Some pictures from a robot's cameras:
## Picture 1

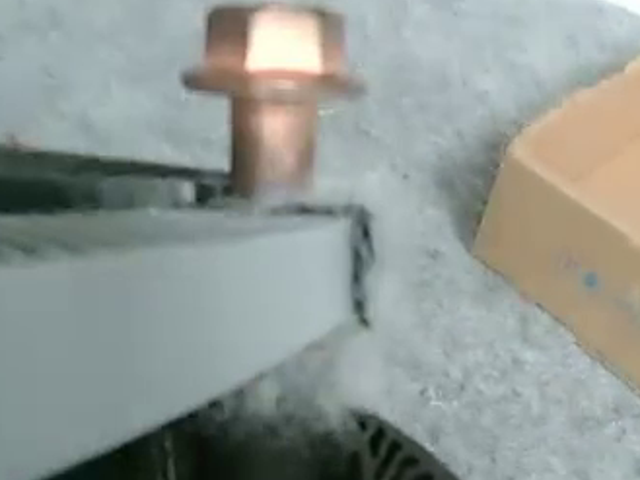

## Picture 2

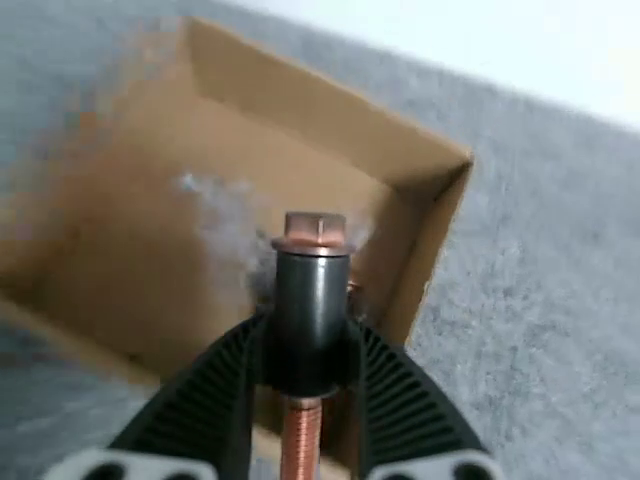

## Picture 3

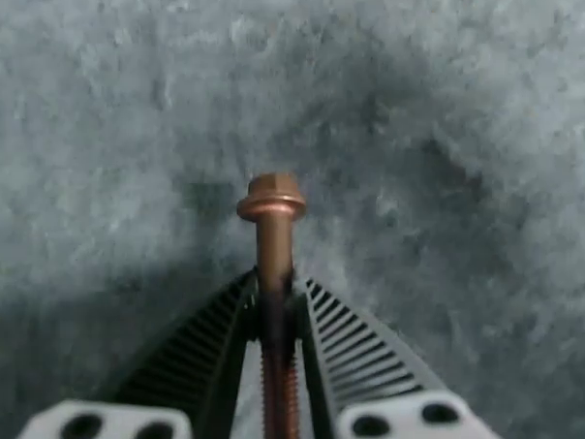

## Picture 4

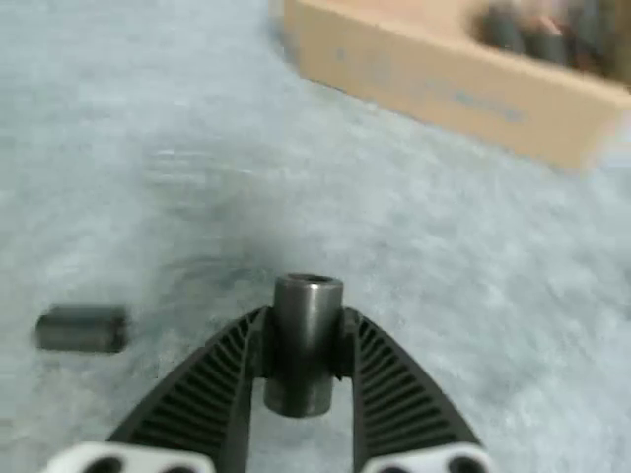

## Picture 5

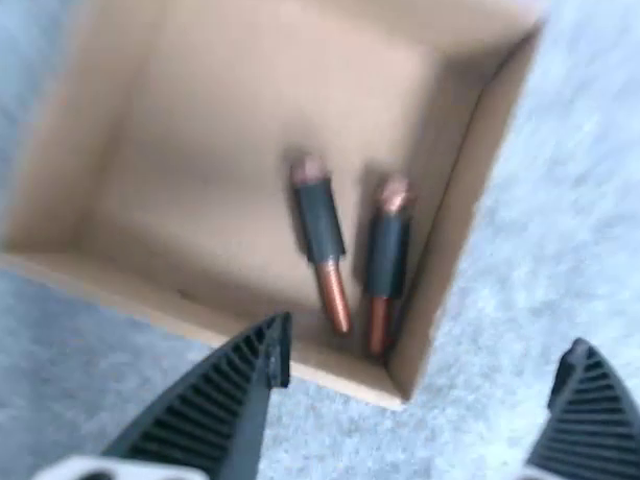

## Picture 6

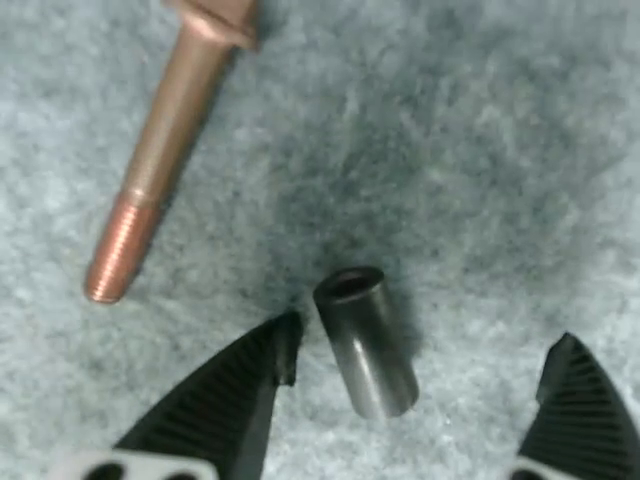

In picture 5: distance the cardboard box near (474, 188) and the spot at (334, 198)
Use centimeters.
6.5
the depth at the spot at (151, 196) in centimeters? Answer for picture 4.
22.5
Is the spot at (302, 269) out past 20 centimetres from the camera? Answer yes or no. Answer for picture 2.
No
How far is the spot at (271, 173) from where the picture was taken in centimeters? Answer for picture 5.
22.4
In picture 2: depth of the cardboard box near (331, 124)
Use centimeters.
24.3
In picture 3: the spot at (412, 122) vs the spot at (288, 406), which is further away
spot at (412, 122)
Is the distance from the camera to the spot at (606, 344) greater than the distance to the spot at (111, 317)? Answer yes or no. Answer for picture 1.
Yes
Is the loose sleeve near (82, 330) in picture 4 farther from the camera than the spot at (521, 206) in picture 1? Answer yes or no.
No
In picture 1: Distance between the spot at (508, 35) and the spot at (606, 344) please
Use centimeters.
19.7
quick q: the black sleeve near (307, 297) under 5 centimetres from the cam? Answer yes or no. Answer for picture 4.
No
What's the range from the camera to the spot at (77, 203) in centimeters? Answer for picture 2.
21.7
